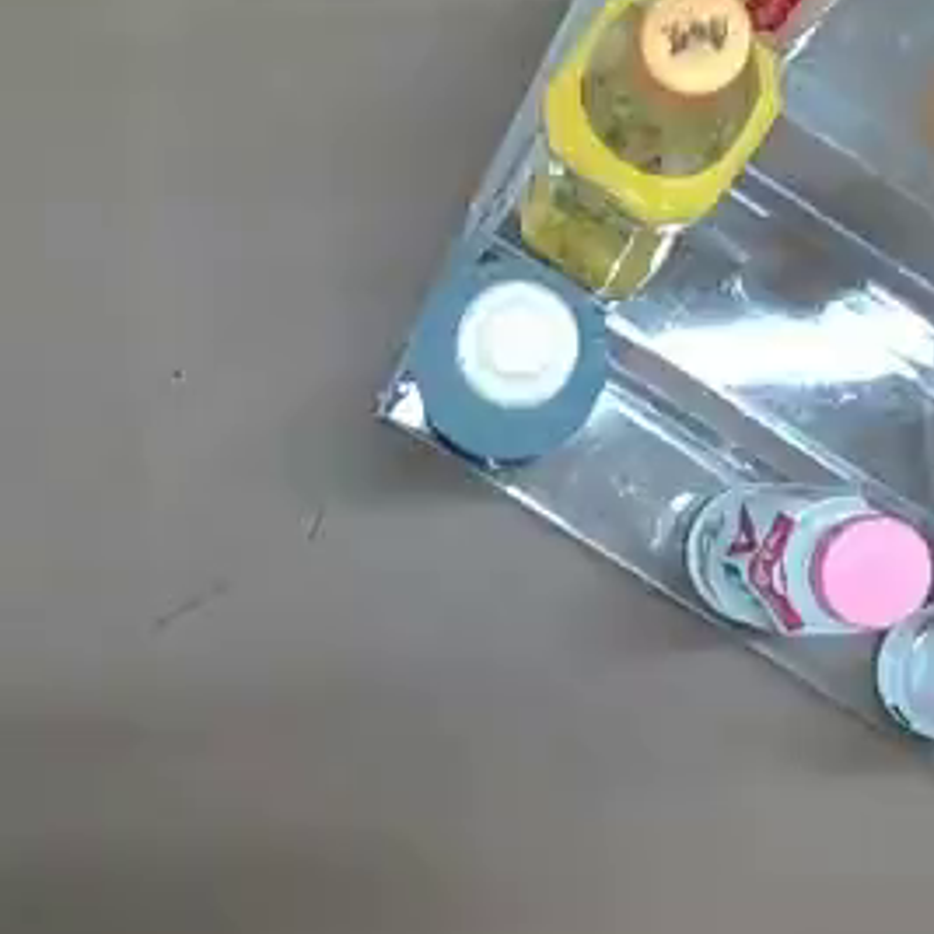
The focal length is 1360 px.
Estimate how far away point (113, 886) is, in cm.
68.2
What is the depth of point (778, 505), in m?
0.542
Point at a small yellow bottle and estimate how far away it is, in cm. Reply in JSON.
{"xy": [666, 92], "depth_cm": 34.5}
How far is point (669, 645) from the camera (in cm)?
66.8
